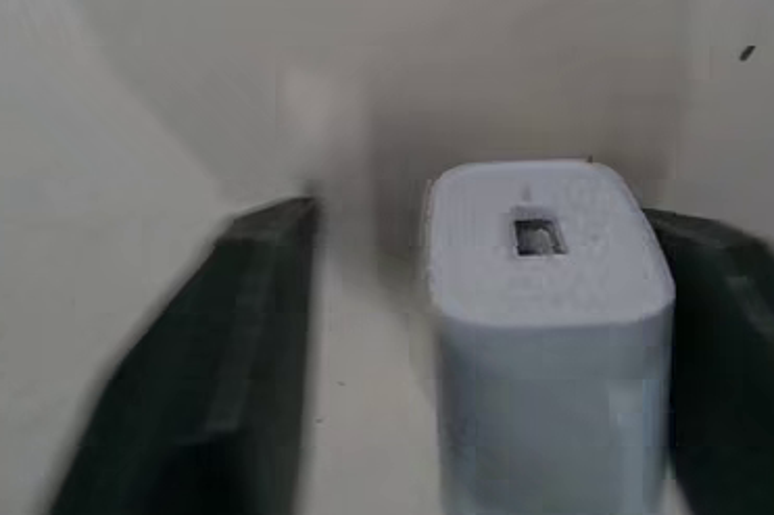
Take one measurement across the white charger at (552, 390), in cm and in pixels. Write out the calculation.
Actual span ~ 2.3 cm
Edges: (437, 396), (668, 385)
Span in the image = sqrt((668 - 437)**2 + (396 - 385)**2) = 231 px
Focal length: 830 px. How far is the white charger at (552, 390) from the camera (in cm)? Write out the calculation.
Distance = focal length * actual span / span in the image = 830 * 2.3 / 231 = 8.3 cm
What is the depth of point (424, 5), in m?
0.10
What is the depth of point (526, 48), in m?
0.10
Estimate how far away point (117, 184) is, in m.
0.11
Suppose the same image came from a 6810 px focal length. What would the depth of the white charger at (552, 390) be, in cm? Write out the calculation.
Distance = focal length * actual span / span in the image = 6810 * 2.3 / 231 = 67.8 cm
